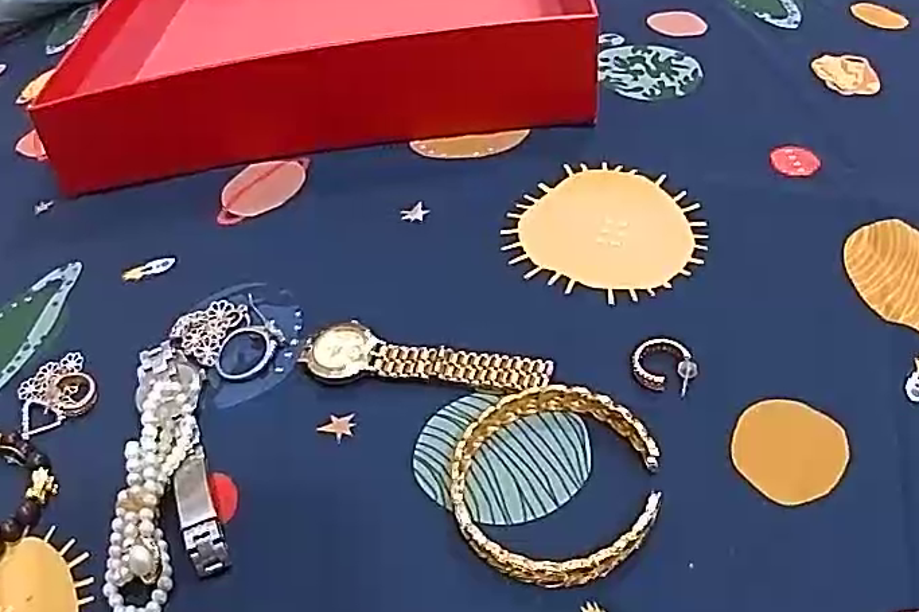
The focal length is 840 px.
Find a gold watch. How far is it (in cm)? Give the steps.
Pixel: (347, 349)
Edge pixels: (304, 350), (552, 362)
Apparent size = √((552 − 304)² + (362 − 350)²) = 248 px
Physical size ≈ 7.8 cm
Distance from the camera = focal length × physical size / apparent size = 840 × 7.8 / 248 = 26.4 cm
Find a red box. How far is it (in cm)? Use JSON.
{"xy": [415, 8], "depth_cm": 41.3}
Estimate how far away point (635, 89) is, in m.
0.353
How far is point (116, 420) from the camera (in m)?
0.242
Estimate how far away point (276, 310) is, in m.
0.271
